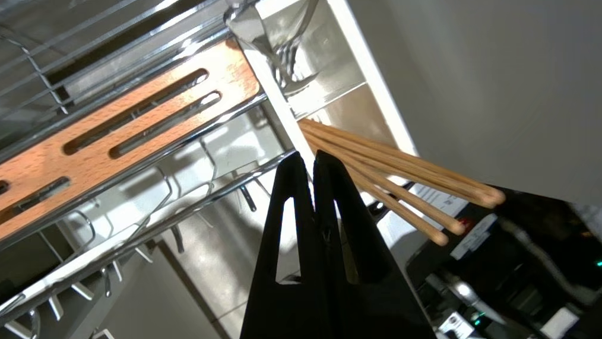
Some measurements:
(1) So how far is point (32, 192) from point (175, 136)? Give it in centimetres. Tell me briefly.
Solution: The distance separating point (32, 192) and point (175, 136) is roughly 10.4cm.
(2) I'd like the distance from the camera to point (32, 192). Give it in centimetres. Tell me briefly.
Solution: Along the camera's viewing axis, point (32, 192) is 25.2cm out.
(3) How far is point (29, 218) from me, looking through this camera? Give it in centimetres. Tell me briefly.
Solution: The range from the camera to point (29, 218) is 25.7cm.
